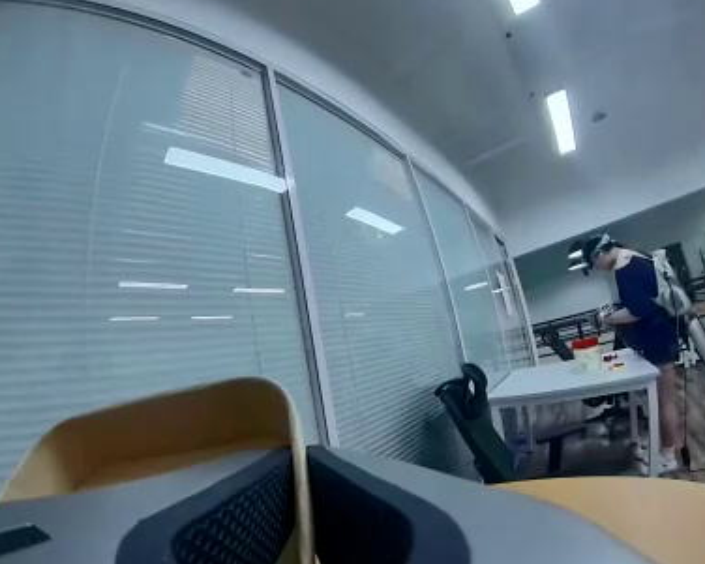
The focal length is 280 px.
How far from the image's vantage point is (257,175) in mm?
786

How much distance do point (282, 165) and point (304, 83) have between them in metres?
0.589

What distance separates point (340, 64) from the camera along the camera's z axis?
161.5cm

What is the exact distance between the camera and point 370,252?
1.118 m

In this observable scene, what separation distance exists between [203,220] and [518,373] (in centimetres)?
245.2

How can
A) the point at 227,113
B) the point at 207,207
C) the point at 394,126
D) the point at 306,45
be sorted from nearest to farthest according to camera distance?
1. the point at 207,207
2. the point at 227,113
3. the point at 306,45
4. the point at 394,126

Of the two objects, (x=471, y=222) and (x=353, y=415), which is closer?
(x=353, y=415)

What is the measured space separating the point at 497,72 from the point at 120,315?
3641 millimetres

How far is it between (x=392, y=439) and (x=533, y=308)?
5.656 m

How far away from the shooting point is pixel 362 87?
1.744m

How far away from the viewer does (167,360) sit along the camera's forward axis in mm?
462

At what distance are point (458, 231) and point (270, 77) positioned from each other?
174.8 centimetres

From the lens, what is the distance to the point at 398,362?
1.048 metres

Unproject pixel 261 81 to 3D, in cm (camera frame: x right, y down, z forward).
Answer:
(-32.7, -78.8, 94.6)

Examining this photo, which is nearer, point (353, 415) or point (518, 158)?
point (353, 415)

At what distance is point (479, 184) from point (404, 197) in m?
2.924

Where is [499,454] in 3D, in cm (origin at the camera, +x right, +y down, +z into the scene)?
(55.4, 61.0, 88.9)

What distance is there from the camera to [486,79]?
2573 millimetres

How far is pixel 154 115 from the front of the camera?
0.572 m

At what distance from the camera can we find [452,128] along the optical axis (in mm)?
3087

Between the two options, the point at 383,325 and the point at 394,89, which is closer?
the point at 383,325

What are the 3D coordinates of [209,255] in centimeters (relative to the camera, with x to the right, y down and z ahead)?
(-32.7, -6.4, 59.7)

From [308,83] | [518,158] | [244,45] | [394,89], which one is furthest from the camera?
[518,158]
